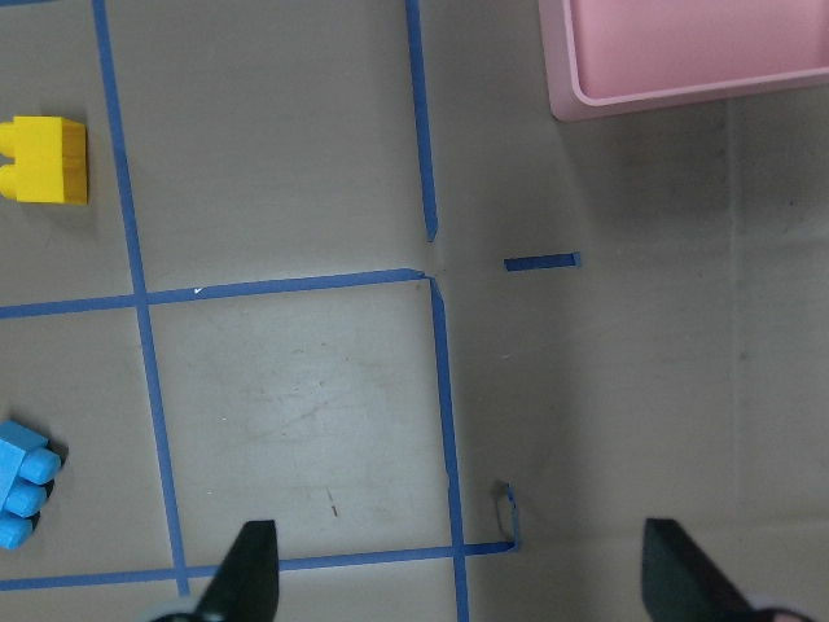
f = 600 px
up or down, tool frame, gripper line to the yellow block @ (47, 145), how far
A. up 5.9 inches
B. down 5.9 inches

A

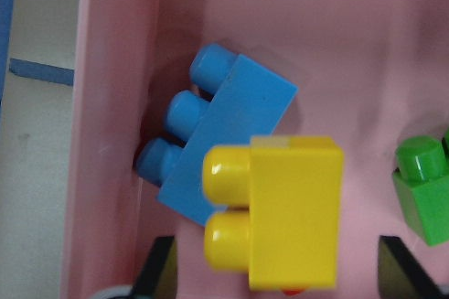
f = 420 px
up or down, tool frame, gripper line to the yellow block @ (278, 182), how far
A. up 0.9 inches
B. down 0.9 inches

A

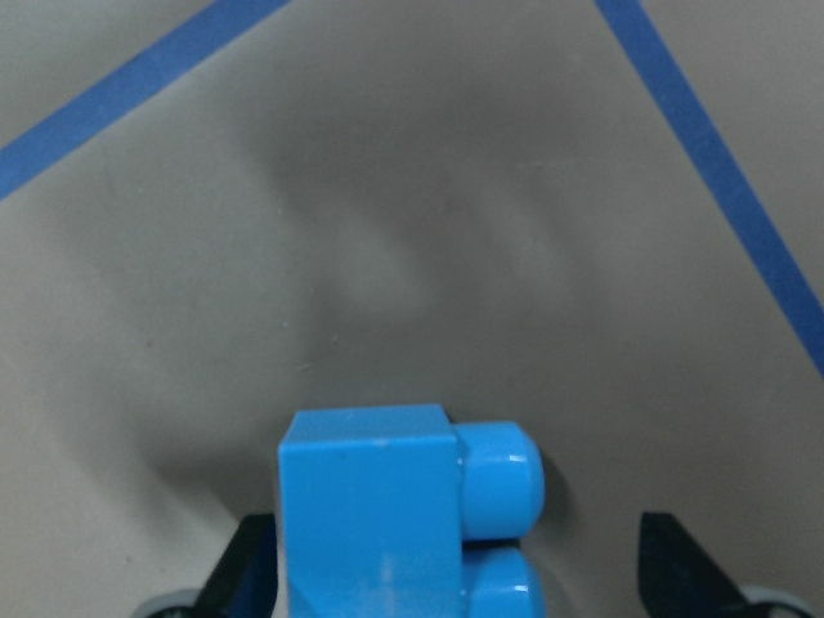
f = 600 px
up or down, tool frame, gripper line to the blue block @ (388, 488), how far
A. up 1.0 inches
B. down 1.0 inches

A

